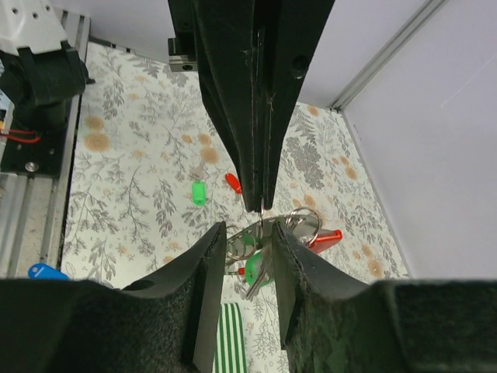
As seen in the photo, from the gripper the green-and-white striped cloth at (230, 360) is off to the left.
The answer for where the red clip at (230, 178) is vertically in the image relative to the green-and-white striped cloth at (230, 360) is up.
From the red clip at (230, 178), the jaws are off to the right as seen in the photo.
